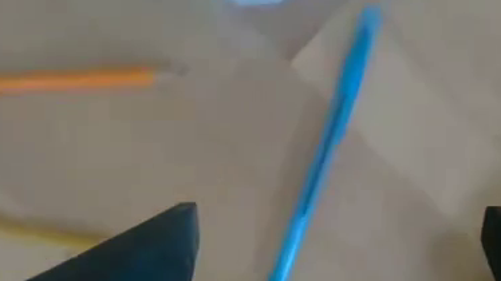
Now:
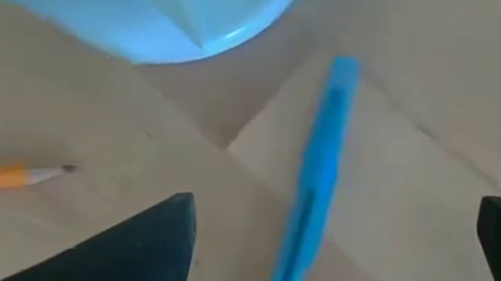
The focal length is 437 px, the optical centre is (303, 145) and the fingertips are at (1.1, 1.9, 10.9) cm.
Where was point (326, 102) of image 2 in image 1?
[359, 36]
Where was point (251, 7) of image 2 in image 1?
out of view
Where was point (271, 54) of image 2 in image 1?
out of view
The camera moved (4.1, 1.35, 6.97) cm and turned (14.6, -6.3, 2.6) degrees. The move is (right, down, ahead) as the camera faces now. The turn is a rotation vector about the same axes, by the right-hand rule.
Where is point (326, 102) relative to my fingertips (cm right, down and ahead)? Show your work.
Match in image 1: (359, 36)
Lens distortion: small
With the camera's turn undone = (359, 36) rotated by (-14.6, 6.3, -2.6) degrees = (404, 145)
Shift in x = 404 - 326 = 78 px
Pixels from centre = 404 - 303 = 101 px
Depth = (focal length * move right - pixels from centre * move ahead) / shift = (437 * 4.1 - 101 * 6.97) / 78 = (1791.7 - 703.97) / 78 = 1087.73 / 78 = 13.9 cm
Right of the camera = (x - centre x) * depth / focal length = (326 - 303) * 13.9 / 437 = 0.7 cm
Down from the camera = (y - centre y) * depth / focal length = (102 - 145) * 13.9 / 437 = -1.4 cm
Offset = (right, down, depth) - fingertips = (0.7, -1.4, 13.9) - (1.1, 1.9, 10.9) = (-0.4, -3.3, 3.0) cm
Between the fingers? no
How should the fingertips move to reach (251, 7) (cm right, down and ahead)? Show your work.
Match in image 1: out of view, so can't triangulate
Estimated depth ≈ 13.1 cm
Right of the camera = (x - centre x) * depth / focal length = (251 - 303) * 13.1 / 437 = -1.6 cm
Down from the camera = (y - centre y) * depth / focal length = (7 - 145) * 13.1 / 437 = -4.1 cm
Offset = (right, down, depth) - fingertips = (-1.6, -4.1, 13.1) - (1.1, 1.9, 10.9) = (-2.7, -6.0, 2.2) cm
Between the fingers? no
